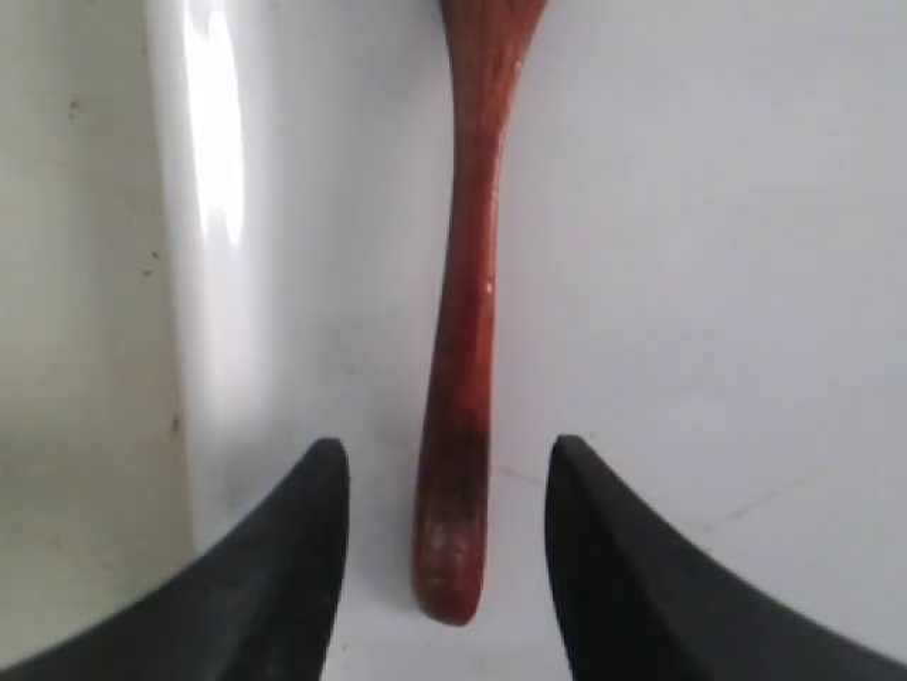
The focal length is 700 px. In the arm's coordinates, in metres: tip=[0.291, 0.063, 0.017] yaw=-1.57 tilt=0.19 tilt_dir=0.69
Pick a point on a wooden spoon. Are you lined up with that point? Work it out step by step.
Wooden spoon: at (489, 31)
Going straight down, the gripper lands at: (458, 453)
Error right in the image: about 0.004 m
Error up in the image: about 0.077 m
Image right, in the arm's axes = (cos(yaw), sin(yaw)) = (cos(-1.57), sin(-1.57)) = (0.001, -1.000)
Image up, in the arm's axes = (-sin(yaw), cos(yaw)) = (1.000, 0.001)
Move = error right * image right + error up * image up = 0.004 * (0.001, -1.000) + 0.077 * (1.000, 0.001) = (0.077, -0.004) m
Goal = tip + move = (0.291, 0.063) + (0.077, -0.004) = (0.368, 0.059) m
Distance to move = sqrt(0.077^2 + (-0.004)^2) = 0.077 m
Lined up (within 0.02 m)? 0.077 >= 0.02, so no
